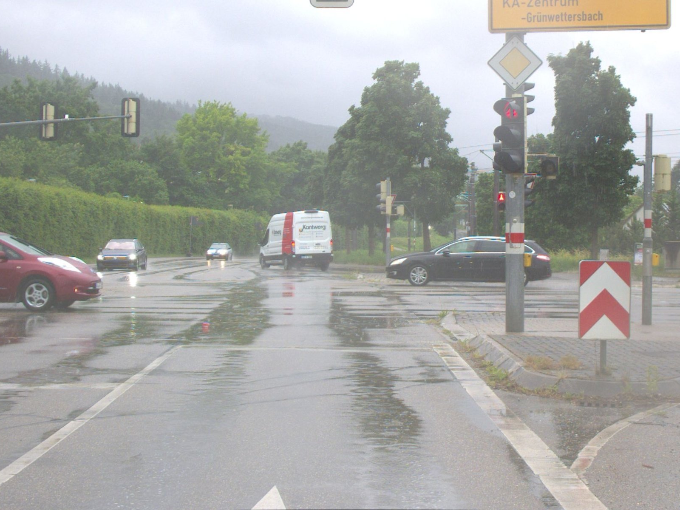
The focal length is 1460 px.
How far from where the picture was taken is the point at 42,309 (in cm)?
2707

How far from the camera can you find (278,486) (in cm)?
865

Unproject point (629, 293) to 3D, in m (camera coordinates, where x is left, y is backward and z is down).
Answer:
(-2.77, -13.93, 0.37)

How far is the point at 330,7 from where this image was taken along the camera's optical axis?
2107 cm

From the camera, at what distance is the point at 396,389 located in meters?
13.9

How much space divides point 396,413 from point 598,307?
218 cm

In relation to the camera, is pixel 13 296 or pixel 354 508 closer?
pixel 354 508

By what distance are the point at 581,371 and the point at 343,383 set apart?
233 cm

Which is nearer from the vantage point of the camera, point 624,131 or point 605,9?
point 605,9

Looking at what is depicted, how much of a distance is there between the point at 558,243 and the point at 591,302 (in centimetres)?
65

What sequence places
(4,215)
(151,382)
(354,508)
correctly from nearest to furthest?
1. (354,508)
2. (151,382)
3. (4,215)

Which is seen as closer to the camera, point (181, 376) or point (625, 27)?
point (181, 376)

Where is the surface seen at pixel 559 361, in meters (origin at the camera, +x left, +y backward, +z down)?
(-2.20, -14.58, 1.06)

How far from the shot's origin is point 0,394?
13.3 meters

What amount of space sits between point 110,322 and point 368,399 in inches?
417

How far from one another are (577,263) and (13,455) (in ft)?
20.5

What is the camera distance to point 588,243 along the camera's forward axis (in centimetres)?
1400

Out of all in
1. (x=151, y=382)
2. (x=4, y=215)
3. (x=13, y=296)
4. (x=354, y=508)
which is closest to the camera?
(x=354, y=508)

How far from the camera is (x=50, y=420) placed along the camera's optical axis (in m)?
11.4

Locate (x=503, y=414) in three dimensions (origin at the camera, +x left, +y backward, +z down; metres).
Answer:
(-1.56, -13.93, 1.52)

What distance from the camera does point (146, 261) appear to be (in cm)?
6623

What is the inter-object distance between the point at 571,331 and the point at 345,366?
2.98 metres

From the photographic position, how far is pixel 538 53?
69.5 feet
